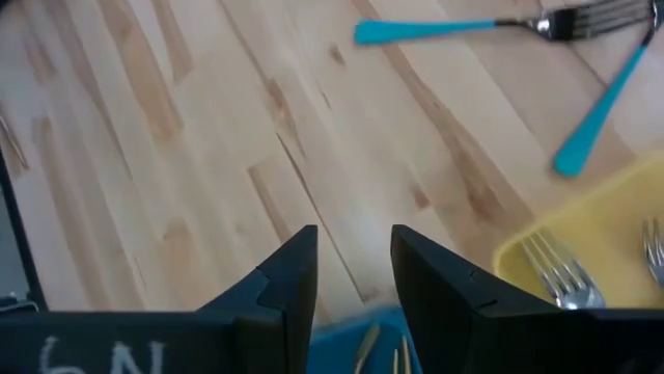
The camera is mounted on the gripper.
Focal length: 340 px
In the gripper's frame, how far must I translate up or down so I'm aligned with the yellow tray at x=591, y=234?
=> Down by 2.2in
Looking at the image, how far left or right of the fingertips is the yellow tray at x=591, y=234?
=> Right by 6.6in
